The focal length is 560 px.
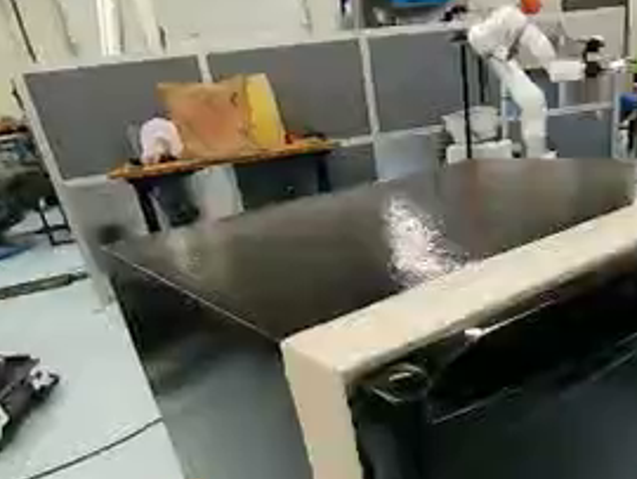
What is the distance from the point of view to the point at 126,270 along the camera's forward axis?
455 millimetres

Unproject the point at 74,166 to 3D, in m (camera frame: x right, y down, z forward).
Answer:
(-1.144, -0.310, 3.140)

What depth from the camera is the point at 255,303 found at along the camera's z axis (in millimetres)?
299

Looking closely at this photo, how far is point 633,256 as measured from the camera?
27.2cm

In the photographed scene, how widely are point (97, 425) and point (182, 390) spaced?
180.9 cm

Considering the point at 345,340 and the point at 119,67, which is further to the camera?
the point at 119,67

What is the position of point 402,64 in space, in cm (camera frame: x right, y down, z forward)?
(48.4, -94.0, 338.2)

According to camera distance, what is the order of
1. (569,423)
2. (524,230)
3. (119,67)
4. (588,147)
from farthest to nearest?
(588,147) → (119,67) → (524,230) → (569,423)

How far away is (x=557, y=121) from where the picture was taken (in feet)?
12.26

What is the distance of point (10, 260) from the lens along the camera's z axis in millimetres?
5516

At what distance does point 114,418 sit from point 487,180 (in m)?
1.89

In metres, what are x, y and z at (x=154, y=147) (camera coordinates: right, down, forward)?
(-0.706, -0.377, 2.870)

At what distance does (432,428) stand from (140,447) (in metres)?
1.83

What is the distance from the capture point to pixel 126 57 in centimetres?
307.1

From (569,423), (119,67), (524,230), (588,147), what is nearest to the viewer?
(569,423)

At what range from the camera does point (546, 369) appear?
0.21 meters

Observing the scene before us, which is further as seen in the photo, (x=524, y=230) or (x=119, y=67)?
(x=119, y=67)

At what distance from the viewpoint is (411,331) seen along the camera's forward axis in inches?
8.71

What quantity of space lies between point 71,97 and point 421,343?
3.13m

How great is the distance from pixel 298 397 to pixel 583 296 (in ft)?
0.45

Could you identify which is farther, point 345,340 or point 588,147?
point 588,147

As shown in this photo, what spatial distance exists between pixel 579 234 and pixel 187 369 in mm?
269

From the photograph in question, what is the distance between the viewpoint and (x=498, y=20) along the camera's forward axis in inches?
105.01
